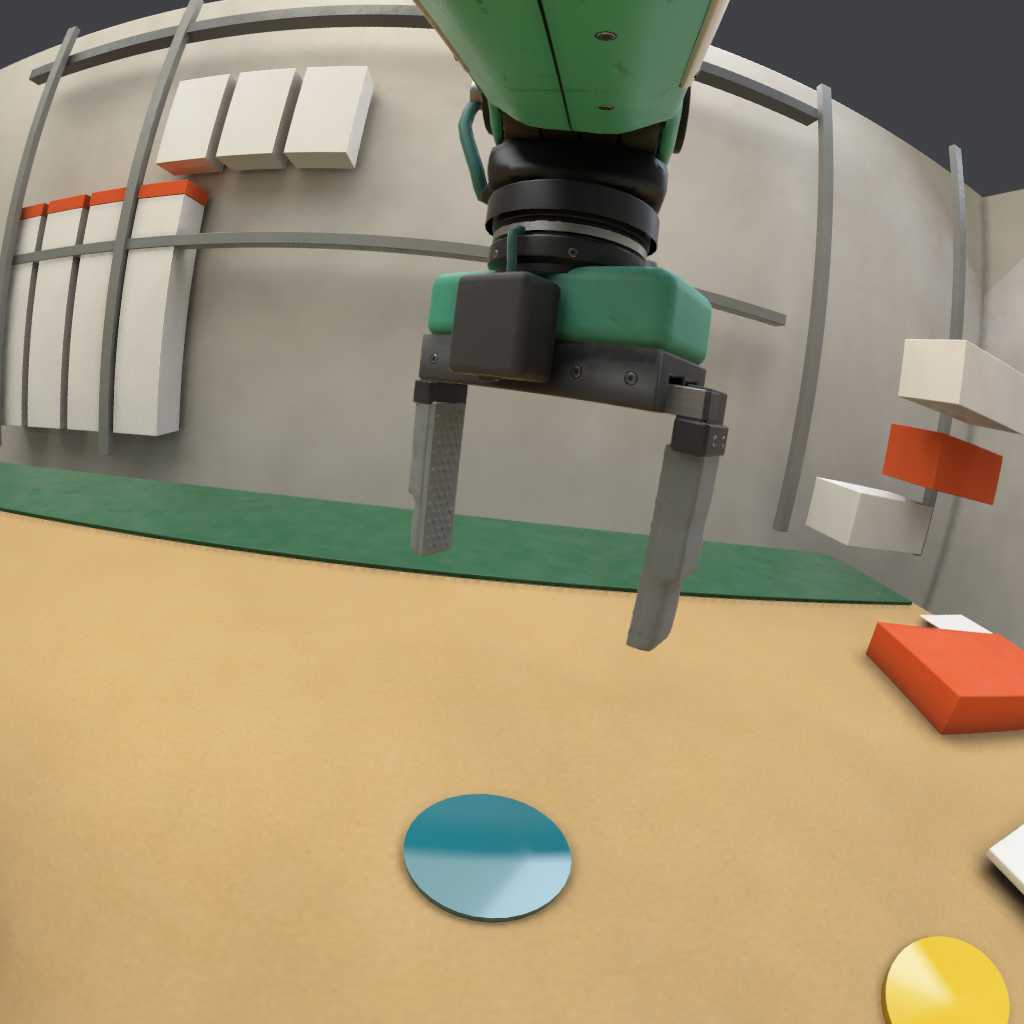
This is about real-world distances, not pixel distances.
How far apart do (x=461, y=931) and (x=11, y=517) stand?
2.995 ft

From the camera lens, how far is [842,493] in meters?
1.077

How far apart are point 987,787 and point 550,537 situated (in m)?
0.759

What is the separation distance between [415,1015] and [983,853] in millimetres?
424

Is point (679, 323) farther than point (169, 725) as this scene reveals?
No

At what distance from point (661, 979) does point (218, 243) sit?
1418mm

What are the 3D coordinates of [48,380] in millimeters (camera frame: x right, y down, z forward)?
(-1284, -364, 1011)

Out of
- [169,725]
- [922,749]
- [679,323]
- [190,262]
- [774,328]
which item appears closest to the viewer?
[679,323]

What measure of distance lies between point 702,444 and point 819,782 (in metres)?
0.363

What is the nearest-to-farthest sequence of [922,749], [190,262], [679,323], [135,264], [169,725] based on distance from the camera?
[679,323] → [169,725] → [922,749] → [135,264] → [190,262]

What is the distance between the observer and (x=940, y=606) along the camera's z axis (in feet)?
5.085

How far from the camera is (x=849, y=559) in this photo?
5.005 ft

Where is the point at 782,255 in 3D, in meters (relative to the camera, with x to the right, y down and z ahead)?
(0.786, -0.745, 1.250)

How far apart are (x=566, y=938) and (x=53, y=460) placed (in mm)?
1815

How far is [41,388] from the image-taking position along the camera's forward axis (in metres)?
1.012

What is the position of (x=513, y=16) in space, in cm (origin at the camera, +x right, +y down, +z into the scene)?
(0.0, -8.8, 6.3)

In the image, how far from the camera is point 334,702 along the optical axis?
1.278 ft

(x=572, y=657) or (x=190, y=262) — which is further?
(x=190, y=262)

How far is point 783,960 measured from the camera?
0.185 meters

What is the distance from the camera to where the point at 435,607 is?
59.6 cm

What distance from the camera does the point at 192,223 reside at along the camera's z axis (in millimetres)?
1027

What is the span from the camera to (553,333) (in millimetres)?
171

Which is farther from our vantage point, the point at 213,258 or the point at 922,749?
the point at 213,258
